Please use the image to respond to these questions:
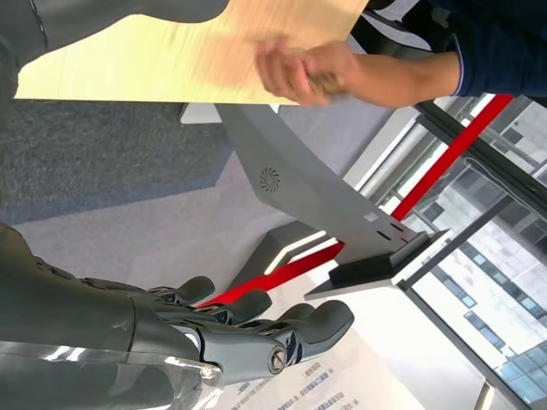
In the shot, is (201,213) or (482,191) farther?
(482,191)

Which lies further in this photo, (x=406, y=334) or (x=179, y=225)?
(x=406, y=334)

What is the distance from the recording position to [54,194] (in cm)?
141.7

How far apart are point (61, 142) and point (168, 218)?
36.84 inches

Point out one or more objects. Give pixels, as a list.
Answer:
- small brownish card (323, 79)

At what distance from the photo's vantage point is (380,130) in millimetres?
3572

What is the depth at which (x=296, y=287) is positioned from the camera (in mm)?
3436

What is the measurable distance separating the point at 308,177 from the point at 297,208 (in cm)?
11.6

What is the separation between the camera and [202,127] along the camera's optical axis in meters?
1.725

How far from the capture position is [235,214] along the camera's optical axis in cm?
271.8

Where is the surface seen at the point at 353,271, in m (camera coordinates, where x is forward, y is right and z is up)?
(1.145, 0.243, -0.204)

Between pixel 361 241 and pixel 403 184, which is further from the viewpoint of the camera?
pixel 403 184

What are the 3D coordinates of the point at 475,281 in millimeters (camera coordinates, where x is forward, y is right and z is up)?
(3642, 1935, -737)

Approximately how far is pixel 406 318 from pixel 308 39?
3.644 metres

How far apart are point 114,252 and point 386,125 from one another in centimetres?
269.9

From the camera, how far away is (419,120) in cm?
364.1

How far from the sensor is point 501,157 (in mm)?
3123

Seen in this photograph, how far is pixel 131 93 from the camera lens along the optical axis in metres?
0.364
